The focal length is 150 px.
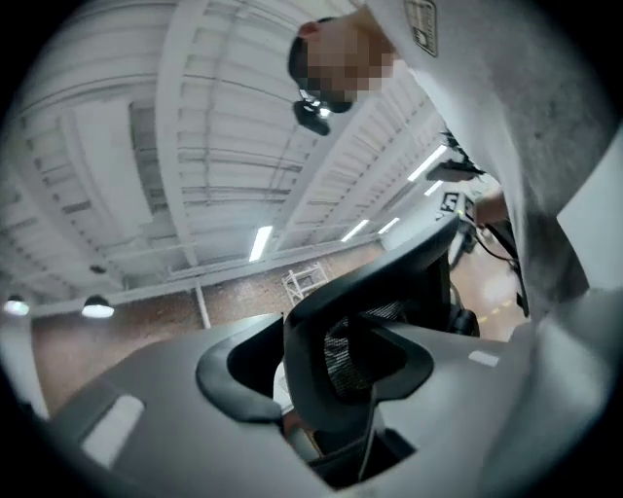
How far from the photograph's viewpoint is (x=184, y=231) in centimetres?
182.1

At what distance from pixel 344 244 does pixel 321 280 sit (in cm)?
179.6

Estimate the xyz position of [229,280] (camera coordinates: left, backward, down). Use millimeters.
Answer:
(1952, -3103, 825)

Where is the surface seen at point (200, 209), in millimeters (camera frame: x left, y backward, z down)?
(1669, -1827, -528)

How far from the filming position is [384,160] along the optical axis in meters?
2.524

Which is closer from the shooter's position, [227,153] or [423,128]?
[227,153]

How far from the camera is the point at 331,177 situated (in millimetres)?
2592

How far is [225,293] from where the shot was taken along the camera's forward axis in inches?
114.90

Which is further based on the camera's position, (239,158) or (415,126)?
(415,126)

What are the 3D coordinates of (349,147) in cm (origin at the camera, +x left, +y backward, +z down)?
(-59.9, -210.4, -160.2)

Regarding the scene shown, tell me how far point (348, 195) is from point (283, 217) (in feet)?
5.329

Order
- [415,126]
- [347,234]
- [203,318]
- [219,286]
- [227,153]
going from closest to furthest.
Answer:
[227,153] → [415,126] → [203,318] → [219,286] → [347,234]

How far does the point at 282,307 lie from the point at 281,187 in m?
2.688

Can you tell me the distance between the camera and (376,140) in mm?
2155

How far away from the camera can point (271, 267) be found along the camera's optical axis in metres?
3.697

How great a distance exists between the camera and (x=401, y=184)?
3641mm

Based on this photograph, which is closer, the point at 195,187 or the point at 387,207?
the point at 195,187

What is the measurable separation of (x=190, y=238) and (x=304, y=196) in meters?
2.080

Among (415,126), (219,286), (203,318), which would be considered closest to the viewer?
(415,126)

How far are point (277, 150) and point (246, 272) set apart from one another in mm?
2742

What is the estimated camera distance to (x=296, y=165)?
6.651ft

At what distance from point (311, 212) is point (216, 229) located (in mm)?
2053

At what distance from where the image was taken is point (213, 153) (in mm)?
1290
